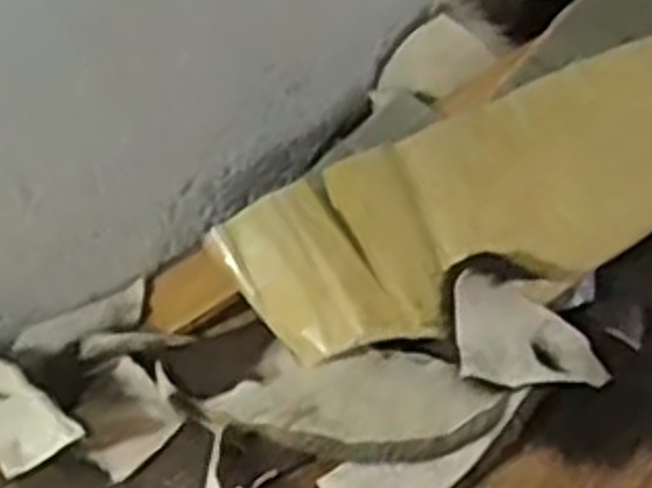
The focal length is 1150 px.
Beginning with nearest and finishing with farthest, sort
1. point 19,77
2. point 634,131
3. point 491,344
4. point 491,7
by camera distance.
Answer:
1. point 19,77
2. point 491,344
3. point 634,131
4. point 491,7

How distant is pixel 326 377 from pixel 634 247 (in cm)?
20.9

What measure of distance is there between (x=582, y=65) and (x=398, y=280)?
19.6cm

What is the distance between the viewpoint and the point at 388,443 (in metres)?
0.640

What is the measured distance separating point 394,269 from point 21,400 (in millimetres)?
229

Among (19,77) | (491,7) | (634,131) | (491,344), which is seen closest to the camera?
(19,77)

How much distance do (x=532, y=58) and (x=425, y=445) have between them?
28.0 cm

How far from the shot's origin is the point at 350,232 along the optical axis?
708 mm

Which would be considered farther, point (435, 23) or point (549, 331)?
point (435, 23)

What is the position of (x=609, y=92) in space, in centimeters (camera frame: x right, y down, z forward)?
(18.4, -9.9, 74.6)

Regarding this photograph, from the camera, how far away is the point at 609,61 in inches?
29.64

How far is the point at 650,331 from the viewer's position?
683 millimetres

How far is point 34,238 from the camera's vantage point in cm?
66.5

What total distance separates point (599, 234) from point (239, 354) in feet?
0.765

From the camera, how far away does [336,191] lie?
717 mm

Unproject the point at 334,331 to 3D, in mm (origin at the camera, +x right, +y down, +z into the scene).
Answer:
(5, 52, 682)

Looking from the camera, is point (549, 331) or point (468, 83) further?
point (468, 83)

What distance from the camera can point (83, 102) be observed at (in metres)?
0.642

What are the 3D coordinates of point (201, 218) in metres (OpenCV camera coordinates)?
(-0.082, -0.017, 0.761)

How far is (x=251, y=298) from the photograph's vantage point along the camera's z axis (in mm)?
700

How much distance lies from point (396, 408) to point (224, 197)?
0.198 meters

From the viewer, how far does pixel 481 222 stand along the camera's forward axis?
28.00 inches
